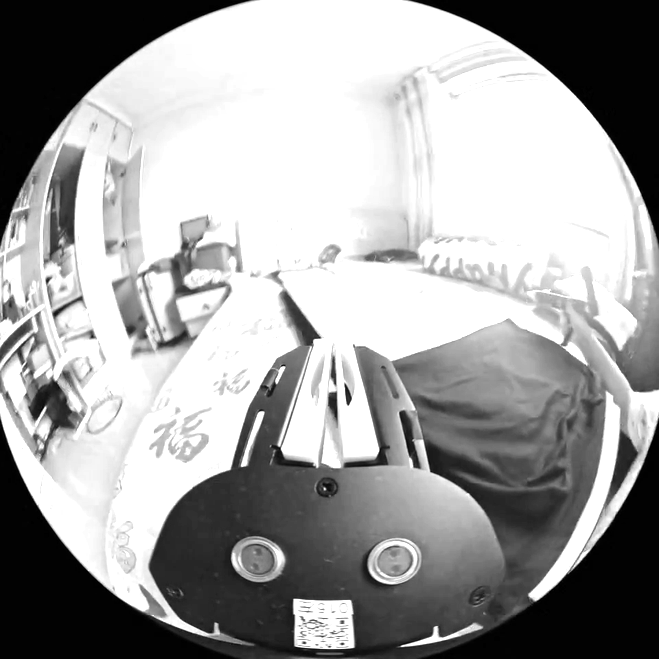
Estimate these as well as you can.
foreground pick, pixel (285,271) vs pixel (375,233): pixel (285,271)
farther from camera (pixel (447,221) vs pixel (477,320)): pixel (447,221)
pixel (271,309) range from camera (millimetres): 909
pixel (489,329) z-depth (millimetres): 481
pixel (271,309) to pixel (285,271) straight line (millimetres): 1100
